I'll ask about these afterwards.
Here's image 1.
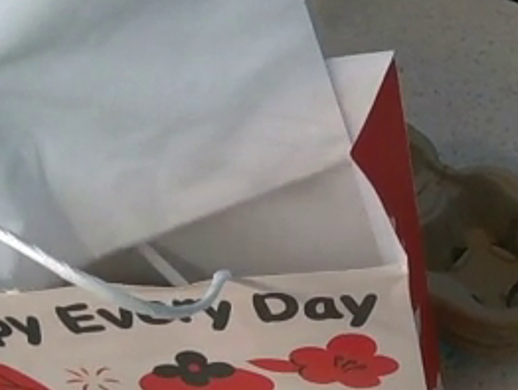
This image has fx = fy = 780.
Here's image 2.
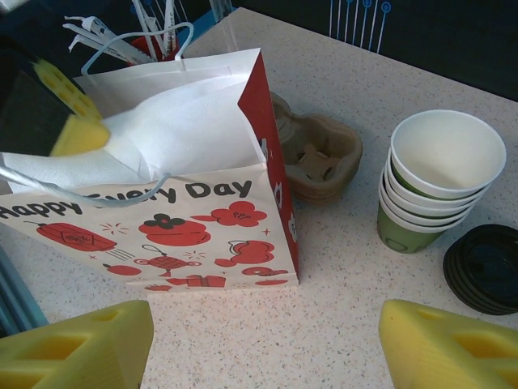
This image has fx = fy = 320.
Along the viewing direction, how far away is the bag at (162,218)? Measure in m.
0.238 m
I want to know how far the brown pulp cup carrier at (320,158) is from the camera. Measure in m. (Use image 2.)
0.440 m
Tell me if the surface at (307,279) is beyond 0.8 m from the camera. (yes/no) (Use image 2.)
no
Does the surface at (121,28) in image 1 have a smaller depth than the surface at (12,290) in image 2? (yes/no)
yes
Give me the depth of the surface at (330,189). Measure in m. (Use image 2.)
0.374 m
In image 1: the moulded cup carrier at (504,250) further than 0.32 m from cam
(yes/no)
yes
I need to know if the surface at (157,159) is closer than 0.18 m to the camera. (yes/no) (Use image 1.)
no
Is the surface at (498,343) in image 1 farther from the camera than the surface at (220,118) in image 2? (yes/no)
yes
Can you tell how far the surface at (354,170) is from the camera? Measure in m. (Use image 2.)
0.397 m
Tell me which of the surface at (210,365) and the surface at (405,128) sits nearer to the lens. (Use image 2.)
the surface at (405,128)
